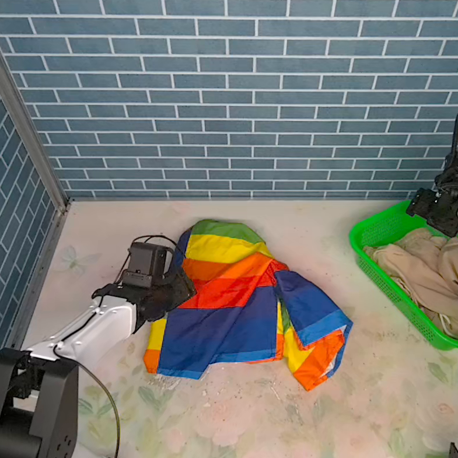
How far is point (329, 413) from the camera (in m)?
0.862
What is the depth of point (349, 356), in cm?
93.5
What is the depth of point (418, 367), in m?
0.921
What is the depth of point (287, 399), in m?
0.878
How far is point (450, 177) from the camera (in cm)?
86.6
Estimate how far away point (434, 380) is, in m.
0.909
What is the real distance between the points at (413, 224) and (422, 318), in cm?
31.9
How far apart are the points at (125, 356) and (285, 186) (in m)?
0.640
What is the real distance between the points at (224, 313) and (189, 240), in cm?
23.1
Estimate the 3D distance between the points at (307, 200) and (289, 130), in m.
0.240
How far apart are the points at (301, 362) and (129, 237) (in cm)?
56.8
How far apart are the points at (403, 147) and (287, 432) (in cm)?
77.5
